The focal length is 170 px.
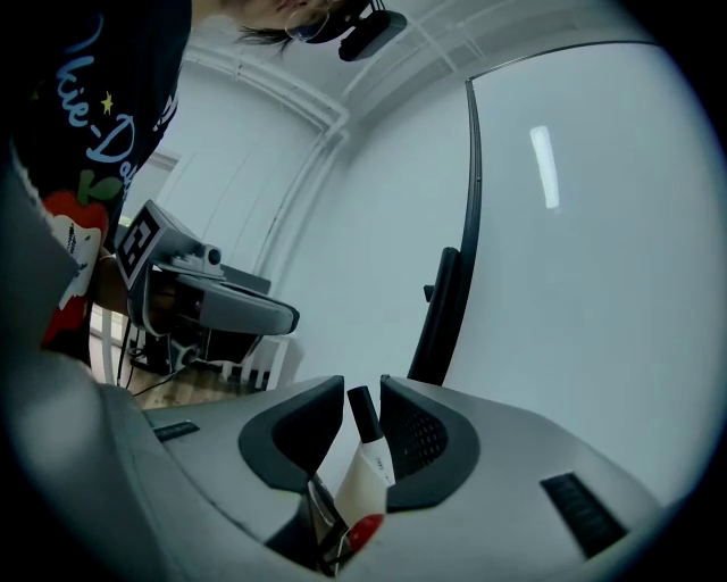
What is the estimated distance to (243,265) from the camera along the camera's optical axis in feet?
4.173

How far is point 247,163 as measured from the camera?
44.92 inches

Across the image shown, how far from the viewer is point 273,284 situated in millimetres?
1399

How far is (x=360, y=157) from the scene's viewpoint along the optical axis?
4.946 ft

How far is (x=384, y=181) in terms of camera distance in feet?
3.288

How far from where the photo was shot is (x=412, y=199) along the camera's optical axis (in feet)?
2.457

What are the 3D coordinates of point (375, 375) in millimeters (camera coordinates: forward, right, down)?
(617, 45, 326)

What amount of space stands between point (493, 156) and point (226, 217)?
177.0 centimetres

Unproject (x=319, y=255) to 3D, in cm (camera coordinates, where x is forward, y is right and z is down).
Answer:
(132.6, -35.0, -28.3)

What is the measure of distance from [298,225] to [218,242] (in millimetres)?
703

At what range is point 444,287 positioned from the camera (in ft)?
0.612

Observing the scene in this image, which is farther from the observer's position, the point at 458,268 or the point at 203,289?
the point at 458,268

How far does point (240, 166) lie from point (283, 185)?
437 millimetres

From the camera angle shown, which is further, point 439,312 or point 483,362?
point 483,362

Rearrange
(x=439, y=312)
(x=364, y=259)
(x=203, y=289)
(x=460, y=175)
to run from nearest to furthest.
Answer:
(x=203, y=289) → (x=439, y=312) → (x=460, y=175) → (x=364, y=259)

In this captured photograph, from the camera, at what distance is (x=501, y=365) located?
323mm

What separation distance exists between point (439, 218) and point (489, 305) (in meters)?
0.381
